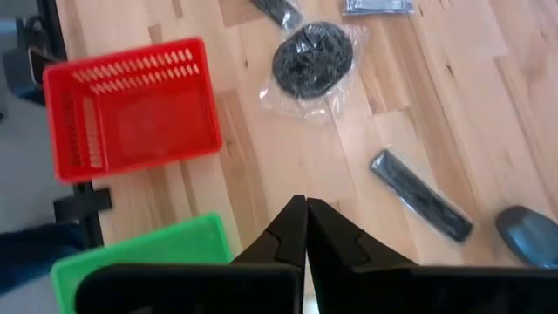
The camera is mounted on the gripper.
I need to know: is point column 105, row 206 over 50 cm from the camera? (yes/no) No
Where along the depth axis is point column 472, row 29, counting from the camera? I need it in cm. 32.8 cm
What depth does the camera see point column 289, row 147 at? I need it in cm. 31.1 cm
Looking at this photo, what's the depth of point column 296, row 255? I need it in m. 0.061 m
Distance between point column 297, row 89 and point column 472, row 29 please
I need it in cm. 21.9 cm
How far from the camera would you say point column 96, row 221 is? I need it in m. 0.302 m
